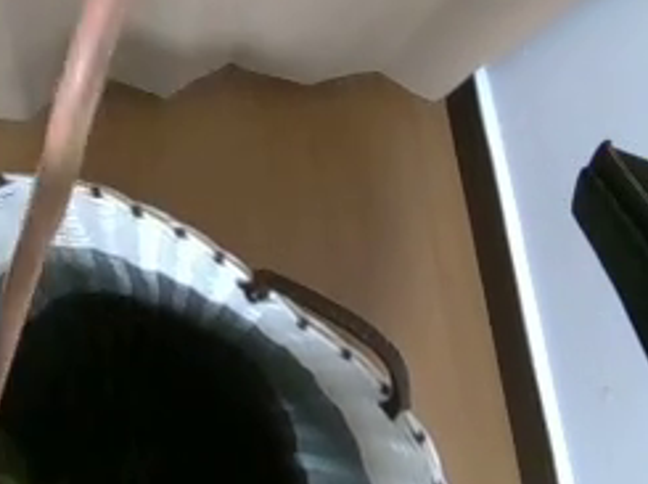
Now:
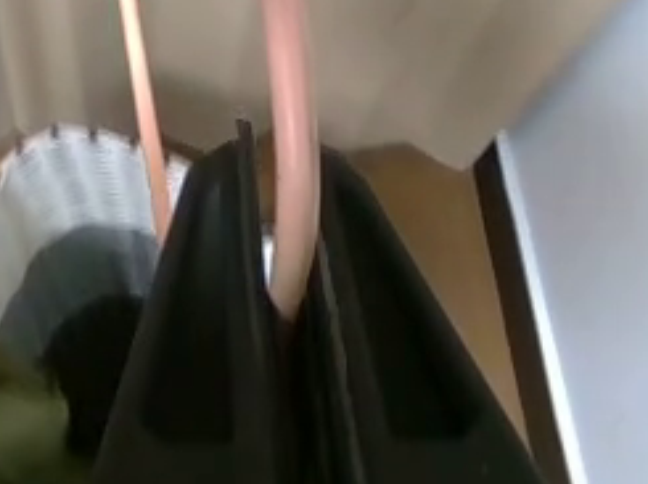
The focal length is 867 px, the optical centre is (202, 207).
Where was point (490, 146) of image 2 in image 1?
[468, 81]
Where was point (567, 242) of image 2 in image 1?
[552, 200]
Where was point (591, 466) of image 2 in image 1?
[566, 427]
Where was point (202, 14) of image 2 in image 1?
out of view
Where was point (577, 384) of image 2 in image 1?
[555, 345]
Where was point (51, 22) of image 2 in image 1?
out of view
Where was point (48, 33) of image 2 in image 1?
out of view
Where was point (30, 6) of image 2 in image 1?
out of view
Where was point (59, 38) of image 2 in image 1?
out of view
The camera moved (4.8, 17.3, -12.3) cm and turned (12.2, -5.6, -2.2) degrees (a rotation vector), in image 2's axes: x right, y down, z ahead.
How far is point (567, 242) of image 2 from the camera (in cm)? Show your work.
In image 1: (552, 200)
Lens distortion: small
With the camera's turn undone = (552, 200) rotated by (-12.2, 5.6, 2.2) degrees = (661, 408)
Shift in y = 408 − 242 = 166 px
Pixels from centre = 408 − 207 = 201 px
Depth = (focal length × move down − pixels from centre × move ahead) ÷ shift = (867 × 17.3 − 201 × (-12.3)) ÷ 166 = (14999.1 − (-2472.3)) ÷ 166 = 17471.4 ÷ 166 = 105.2 cm
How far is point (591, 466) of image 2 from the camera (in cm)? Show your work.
In image 1: (566, 427)
Lens distortion: small
With the camera's turn undone = (566, 427) rotated by (-12.2, 5.6, 2.2) degrees = (694, 674)
Shift in y = 674 − 466 = 208 px
Pixels from centre = 674 − 207 = 467 px
Depth = (focal length × move down − pixels from centre × move ahead) ÷ shift = (867 × 17.3 − 467 × (-12.3)) ÷ 208 = (14999.1 − (-5744.1)) ÷ 208 = 20743.2 ÷ 208 = 99.7 cm
